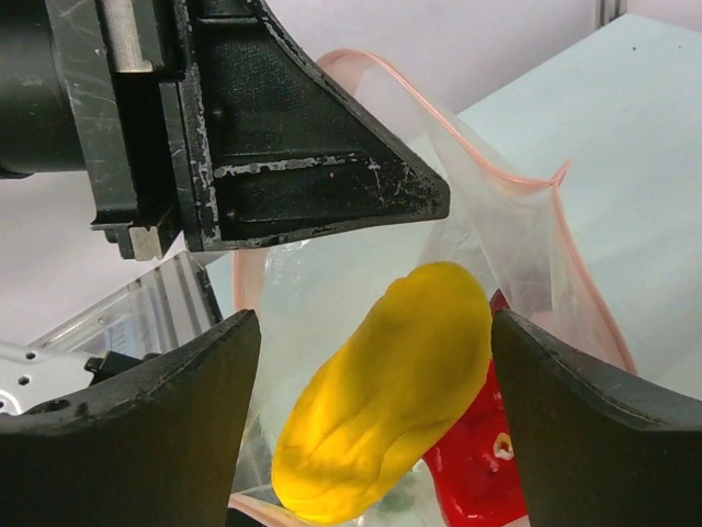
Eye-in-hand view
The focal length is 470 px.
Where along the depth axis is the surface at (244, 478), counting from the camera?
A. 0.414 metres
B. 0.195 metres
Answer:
A
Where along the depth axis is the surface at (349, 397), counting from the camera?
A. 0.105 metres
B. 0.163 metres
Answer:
B
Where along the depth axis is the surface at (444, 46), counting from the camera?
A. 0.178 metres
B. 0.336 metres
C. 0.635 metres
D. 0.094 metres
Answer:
C
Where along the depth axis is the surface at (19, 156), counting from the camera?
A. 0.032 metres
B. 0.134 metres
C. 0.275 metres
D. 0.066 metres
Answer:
B
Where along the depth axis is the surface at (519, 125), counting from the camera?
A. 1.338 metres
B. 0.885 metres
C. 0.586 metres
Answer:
C
